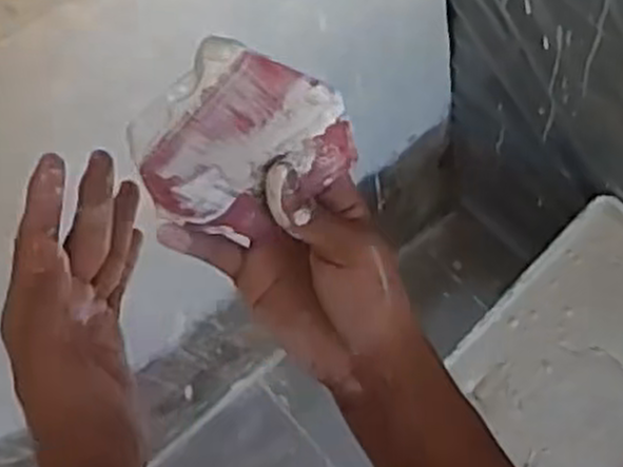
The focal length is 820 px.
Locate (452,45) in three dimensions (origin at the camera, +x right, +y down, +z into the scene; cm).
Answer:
(19.0, -25.3, 108.7)

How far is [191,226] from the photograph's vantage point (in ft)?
1.40

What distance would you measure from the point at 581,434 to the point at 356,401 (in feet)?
2.00

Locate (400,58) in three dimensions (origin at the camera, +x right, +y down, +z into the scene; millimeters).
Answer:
(112, -220, 1025)

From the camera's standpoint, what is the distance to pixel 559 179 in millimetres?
1094

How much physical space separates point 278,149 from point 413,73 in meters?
0.70

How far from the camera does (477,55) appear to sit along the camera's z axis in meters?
1.05

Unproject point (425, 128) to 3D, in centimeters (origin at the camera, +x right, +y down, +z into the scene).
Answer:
(17.0, -15.7, 121.2)

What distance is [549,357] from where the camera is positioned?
0.98 m

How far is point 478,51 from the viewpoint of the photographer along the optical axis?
40.44 inches

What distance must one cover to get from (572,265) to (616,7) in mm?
402

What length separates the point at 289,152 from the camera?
41.6 cm

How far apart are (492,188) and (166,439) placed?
2.273ft

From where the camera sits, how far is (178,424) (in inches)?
57.95

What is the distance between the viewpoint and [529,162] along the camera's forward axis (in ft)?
3.75

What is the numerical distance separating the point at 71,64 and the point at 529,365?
617 millimetres

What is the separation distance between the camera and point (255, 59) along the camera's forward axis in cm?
38.1
